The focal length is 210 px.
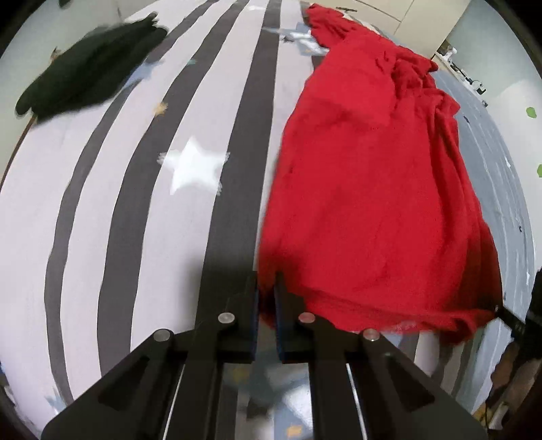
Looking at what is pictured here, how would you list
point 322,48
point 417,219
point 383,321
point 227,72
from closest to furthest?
point 383,321
point 417,219
point 227,72
point 322,48

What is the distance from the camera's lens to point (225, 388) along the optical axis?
130 millimetres

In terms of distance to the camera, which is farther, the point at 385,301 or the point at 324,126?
the point at 324,126

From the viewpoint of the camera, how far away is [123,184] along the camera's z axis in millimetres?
168

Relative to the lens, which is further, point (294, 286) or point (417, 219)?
point (417, 219)

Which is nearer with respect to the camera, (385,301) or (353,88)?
(385,301)

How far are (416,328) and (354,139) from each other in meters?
0.22

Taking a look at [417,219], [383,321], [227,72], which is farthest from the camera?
[227,72]

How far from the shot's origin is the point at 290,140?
7.73 inches

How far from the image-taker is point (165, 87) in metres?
0.21

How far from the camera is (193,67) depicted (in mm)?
228

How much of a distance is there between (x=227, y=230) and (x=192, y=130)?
114 millimetres

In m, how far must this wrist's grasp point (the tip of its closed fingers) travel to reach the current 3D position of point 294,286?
0.04

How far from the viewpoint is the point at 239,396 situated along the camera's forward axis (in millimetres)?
130

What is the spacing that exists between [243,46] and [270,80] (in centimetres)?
11.8

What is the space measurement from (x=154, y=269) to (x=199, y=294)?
44mm

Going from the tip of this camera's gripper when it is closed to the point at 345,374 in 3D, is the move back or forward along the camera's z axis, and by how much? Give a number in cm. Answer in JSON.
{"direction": "back", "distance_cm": 8.2}

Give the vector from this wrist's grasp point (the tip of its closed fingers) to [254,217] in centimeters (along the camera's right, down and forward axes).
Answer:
(-0.9, -3.8, 4.6)

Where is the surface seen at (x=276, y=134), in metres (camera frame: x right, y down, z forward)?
(0.011, -0.091, 0.205)

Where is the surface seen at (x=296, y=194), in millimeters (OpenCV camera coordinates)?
(27, -23, 180)

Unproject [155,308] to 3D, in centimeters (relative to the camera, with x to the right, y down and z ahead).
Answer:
(-9.1, 7.2, 14.3)

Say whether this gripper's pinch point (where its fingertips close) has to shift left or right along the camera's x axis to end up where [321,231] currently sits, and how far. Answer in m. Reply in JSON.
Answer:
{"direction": "right", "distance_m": 0.048}

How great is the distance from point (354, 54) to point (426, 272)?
0.40 metres

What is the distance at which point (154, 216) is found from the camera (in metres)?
0.16

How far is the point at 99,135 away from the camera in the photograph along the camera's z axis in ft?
0.59

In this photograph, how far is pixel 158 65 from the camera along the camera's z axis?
22.5cm

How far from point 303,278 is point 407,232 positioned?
129mm
